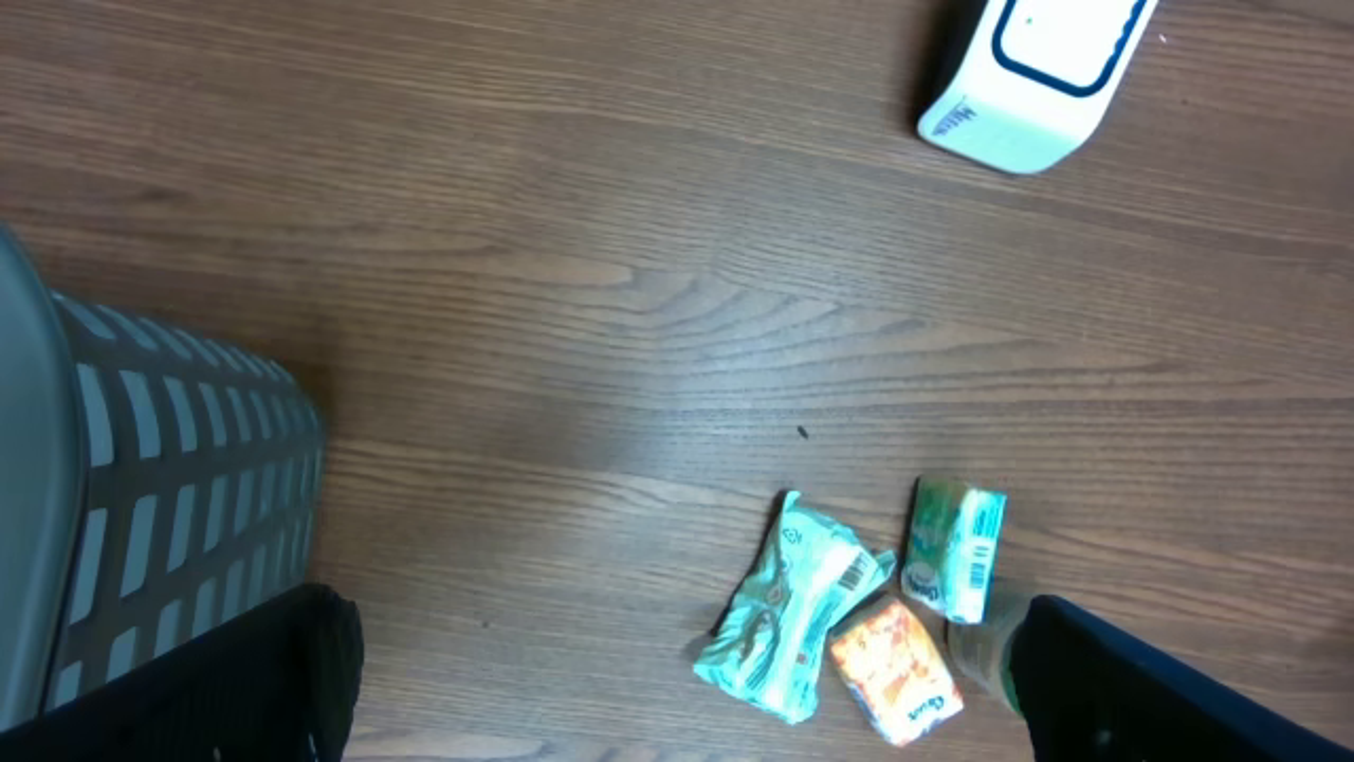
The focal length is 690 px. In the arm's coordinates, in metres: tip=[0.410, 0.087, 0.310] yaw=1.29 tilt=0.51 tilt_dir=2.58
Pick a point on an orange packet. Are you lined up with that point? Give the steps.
Orange packet: at (885, 657)
Spot straight below the gripper: (597, 454)
Error right in the image ≈ 0.168 m
Error up in the image ≈ -0.118 m
Image right, in the arm's axes = (cos(yaw), sin(yaw)) = (cos(1.29), sin(1.29)) = (0.277, 0.961)
Image up, in the arm's axes = (-sin(yaw), cos(yaw)) = (-0.961, 0.277)
Move = error right × image right + error up × image up = 0.168 × (0.277, 0.961) + (-0.118) × (-0.961, 0.277) = (0.160, 0.129) m
Target = tip + move = (0.410, 0.087) + (0.160, 0.129) = (0.570, 0.216) m
Length of the move = √(0.160² + 0.129²) = 0.206 m
Lined up (within 0.02 m)? 0.206 ≥ 0.02, so no
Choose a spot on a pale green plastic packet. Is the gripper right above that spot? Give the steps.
Pale green plastic packet: at (815, 574)
Spot straight below the gripper: (597, 454)
Error right in the image ≈ 0.124 m
Error up in the image ≈ -0.067 m
Image right, in the arm's axes = (cos(yaw), sin(yaw)) = (cos(1.29), sin(1.29)) = (0.277, 0.961)
Image up, in the arm's axes = (-sin(yaw), cos(yaw)) = (-0.961, 0.277)
Move = error right × image right + error up × image up = 0.124 × (0.277, 0.961) + (-0.067) × (-0.961, 0.277) = (0.099, 0.101) m
Target = tip + move = (0.410, 0.087) + (0.099, 0.101) = (0.509, 0.188) m
Length of the move = √(0.099² + 0.101²) = 0.141 m
Lined up (within 0.02 m)? 0.141 ≥ 0.02, so no
